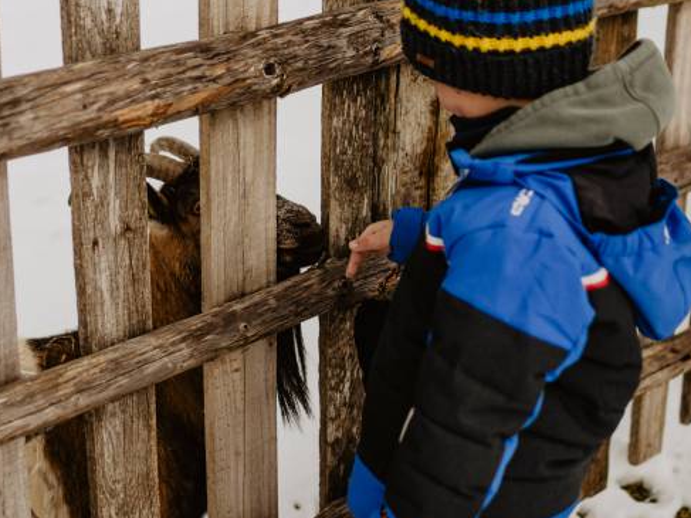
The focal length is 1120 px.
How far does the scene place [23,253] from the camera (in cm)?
529

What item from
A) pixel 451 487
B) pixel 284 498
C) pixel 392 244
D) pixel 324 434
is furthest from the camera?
pixel 284 498

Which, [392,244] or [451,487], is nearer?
[451,487]

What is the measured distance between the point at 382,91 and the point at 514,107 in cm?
80

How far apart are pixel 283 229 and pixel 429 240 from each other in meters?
0.89

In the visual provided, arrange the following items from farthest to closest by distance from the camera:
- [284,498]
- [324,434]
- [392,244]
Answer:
[284,498]
[324,434]
[392,244]

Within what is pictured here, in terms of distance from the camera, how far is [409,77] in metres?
2.60

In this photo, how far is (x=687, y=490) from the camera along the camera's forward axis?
12.3ft

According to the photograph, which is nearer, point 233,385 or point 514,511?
point 514,511

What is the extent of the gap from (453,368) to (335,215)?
100 centimetres

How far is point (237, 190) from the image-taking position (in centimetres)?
234

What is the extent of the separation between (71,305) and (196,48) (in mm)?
3121

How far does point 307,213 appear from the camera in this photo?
8.90ft

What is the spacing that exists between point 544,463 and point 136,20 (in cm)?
104

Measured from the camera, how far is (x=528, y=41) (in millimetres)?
1698

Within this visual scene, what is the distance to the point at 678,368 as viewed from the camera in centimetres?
379

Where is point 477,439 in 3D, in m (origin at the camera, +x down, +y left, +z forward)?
(0.26, -0.19, 1.64)

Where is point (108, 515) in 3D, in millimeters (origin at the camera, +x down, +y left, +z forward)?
(531, 489, 2277)

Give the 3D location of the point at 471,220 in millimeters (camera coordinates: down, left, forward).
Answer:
(-57, -186, 1683)

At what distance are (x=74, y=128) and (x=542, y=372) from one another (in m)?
0.87

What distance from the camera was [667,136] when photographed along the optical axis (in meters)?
3.57

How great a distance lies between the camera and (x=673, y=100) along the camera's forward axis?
1818mm

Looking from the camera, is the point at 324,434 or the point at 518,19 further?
the point at 324,434
